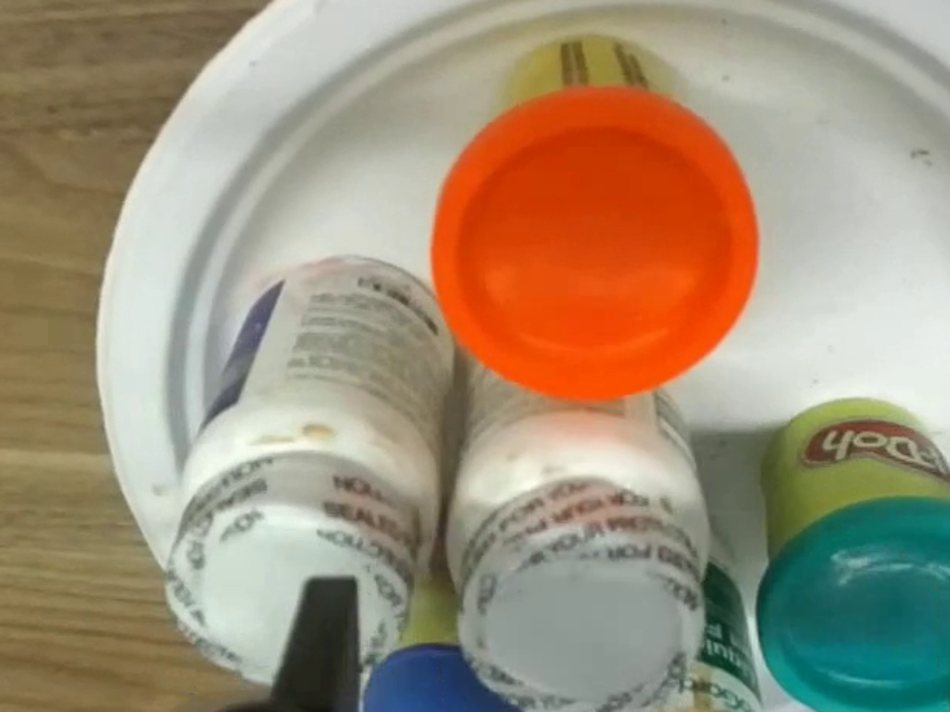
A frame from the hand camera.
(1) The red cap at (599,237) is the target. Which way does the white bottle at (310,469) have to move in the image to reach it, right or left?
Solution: right
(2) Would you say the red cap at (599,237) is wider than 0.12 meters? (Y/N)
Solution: N
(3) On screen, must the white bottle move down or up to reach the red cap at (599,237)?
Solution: up
